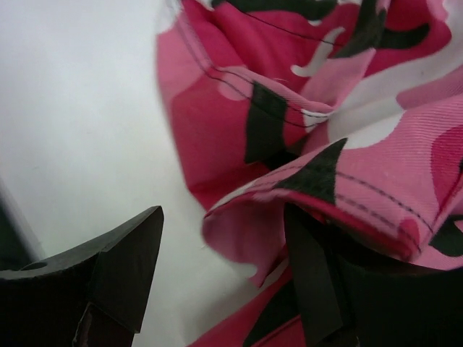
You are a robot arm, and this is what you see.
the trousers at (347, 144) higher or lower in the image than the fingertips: higher
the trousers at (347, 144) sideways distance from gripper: 4.6 cm to the right
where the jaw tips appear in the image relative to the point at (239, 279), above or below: above
